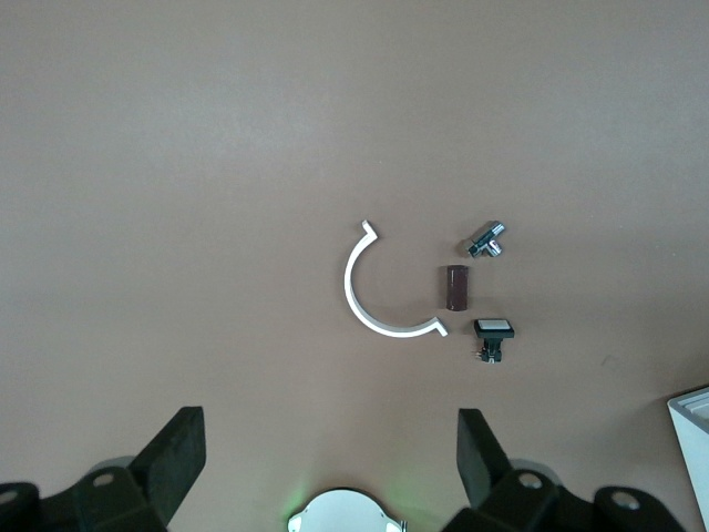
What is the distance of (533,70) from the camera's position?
1.811 feet

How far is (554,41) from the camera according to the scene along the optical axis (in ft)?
1.782

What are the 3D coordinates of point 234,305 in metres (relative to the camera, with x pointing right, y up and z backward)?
(-0.187, -0.052, -0.647)

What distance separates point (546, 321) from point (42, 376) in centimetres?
79.8

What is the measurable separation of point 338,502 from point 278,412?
174 mm

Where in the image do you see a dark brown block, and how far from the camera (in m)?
(458,287), 0.597 m

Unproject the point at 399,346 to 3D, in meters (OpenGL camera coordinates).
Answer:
(0.062, -0.114, -0.646)

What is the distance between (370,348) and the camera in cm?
65.0

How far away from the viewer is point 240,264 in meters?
0.633

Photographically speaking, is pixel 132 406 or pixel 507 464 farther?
pixel 132 406

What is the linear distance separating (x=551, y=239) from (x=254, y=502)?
637 mm

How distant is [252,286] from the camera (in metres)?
0.639

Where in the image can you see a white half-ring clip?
(361, 311)

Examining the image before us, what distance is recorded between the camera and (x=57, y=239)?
0.641 metres

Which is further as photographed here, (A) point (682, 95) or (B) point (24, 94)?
(B) point (24, 94)

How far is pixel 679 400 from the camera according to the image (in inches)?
24.48

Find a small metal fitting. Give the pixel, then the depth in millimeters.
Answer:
[485, 237], 588 millimeters

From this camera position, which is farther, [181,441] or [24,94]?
[24,94]

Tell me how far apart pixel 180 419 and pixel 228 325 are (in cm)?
53.7

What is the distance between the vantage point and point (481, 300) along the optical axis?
2.045 ft
